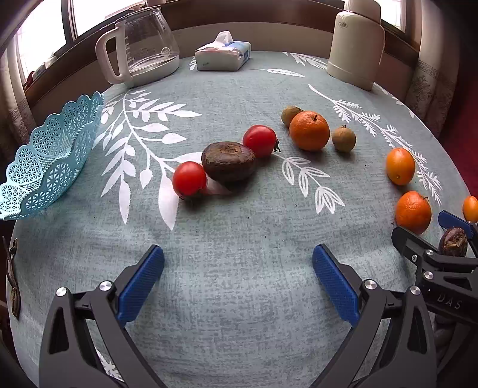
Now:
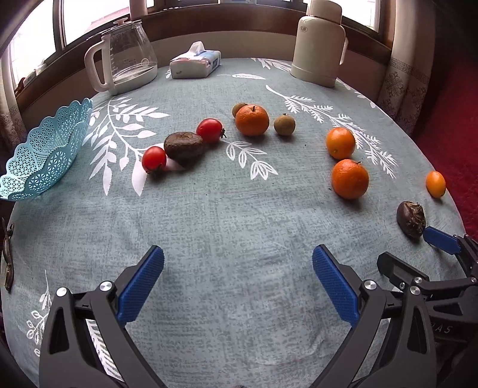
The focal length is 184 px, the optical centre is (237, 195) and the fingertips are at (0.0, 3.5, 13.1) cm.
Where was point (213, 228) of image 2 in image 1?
[279, 284]
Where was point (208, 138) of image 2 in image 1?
[260, 152]
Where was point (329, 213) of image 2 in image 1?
[393, 253]
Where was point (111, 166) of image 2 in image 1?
[129, 182]
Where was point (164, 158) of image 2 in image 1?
[204, 179]
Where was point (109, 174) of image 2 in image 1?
[127, 193]
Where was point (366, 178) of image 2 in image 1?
[430, 215]
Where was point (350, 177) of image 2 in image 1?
[418, 215]
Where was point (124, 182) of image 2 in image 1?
[148, 208]
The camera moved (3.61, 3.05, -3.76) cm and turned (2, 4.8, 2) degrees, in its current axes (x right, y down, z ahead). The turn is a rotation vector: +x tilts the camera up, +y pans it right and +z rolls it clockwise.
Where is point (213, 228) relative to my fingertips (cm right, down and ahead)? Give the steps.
In image 1: (279, 284)
Lens distortion: too large to triangulate
Depth by eye ~ 13.6 cm
Right of the camera = (x - centre x) * depth / focal length = (213 - 237) * 13.6 / 184 = -1.8 cm
Down from the camera = (y - centre y) * depth / focal length = (228 - 195) * 13.6 / 184 = 2.4 cm
Offset = (right, down, depth) - fingertips = (-1.8, 2.4, 13.6) - (0.0, 3.5, 13.1) = (-1.8, -1.1, 0.5) cm
If I closed now, would that point be between the fingertips? maybe
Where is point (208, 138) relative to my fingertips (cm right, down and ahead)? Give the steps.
In image 1: (260, 152)
Lens distortion: small
Corrected for the turn = (260, 152) rotated by (-2, -4.8, -2) degrees = (243, 158)
Shift in x = 243 - 208 = 35 px
Pixels from centre = 243 - 237 = 6 px
Depth = (focal length * move right - pixels from centre * move ahead) / shift = (184 * 3.61 - 6 * (-3.76)) / 35 = (664.24 - (-22.56)) / 35 = 686.8 / 35 = 19.6 cm
Right of the camera ~ -3.2 cm
Down from the camera ~ -6.4 cm
Offset = (right, down, depth) - fingertips = (-3.2, -6.4, 19.6) - (0.0, 3.5, 13.1) = (-3.2, -9.9, 6.5) cm
If I closed now, would that point be between the fingertips? no
